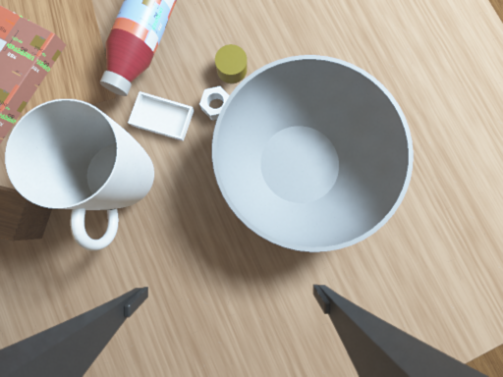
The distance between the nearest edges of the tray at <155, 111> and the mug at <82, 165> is 20 mm.
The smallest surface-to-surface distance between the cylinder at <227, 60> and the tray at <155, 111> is 52 mm.
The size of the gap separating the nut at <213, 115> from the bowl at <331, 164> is 25 mm.
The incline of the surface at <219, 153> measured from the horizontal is 77°.
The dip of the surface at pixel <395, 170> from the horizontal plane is 76°.
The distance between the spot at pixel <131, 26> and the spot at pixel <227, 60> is 108 mm.
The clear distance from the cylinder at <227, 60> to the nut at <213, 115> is 15 mm.
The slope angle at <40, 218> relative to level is 90°.
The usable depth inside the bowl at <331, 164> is 69 mm.
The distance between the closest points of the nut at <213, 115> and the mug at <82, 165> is 83 mm.
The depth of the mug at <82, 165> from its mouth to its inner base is 105 mm.
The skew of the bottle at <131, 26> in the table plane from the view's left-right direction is 71°.
